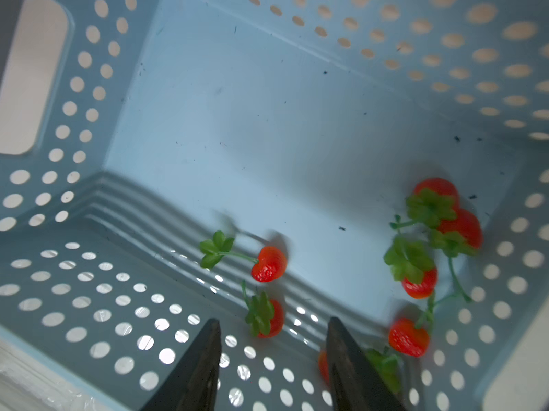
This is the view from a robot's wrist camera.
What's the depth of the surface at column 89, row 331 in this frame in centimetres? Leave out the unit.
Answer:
13.1
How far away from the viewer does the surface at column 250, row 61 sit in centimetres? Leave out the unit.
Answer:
16.0
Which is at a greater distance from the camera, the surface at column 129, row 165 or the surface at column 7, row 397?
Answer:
surface at column 7, row 397
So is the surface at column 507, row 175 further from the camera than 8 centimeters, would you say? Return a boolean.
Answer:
True
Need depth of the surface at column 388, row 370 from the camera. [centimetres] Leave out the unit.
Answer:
16.2
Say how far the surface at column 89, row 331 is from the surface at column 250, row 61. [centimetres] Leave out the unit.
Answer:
19.0
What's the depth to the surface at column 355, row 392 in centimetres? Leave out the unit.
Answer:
6.5
